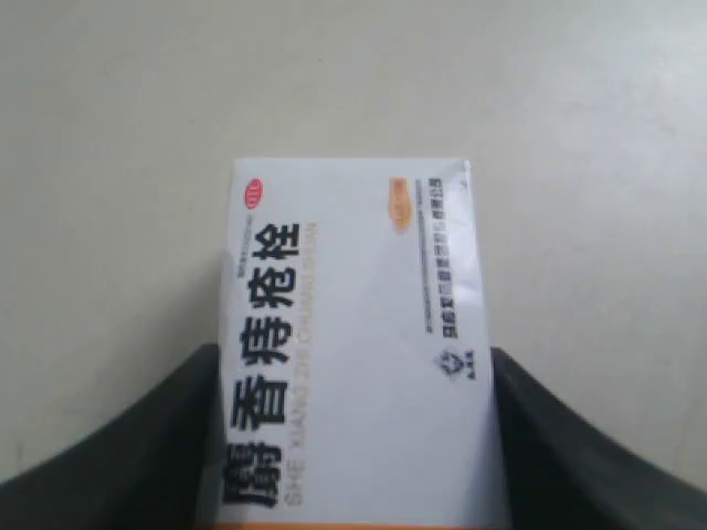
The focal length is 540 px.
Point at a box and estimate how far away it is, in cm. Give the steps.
Location: (354, 364)
Endpoints: (219, 343), (488, 343)
Span in pixels = 488 - 219 = 269 px
Real span ≈ 4.8 cm
Depth = focal length * real span / span in pixels = 540 * 4.8 / 269 = 9.6 cm
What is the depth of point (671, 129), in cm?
18.4
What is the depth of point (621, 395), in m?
0.139
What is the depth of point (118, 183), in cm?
18.7
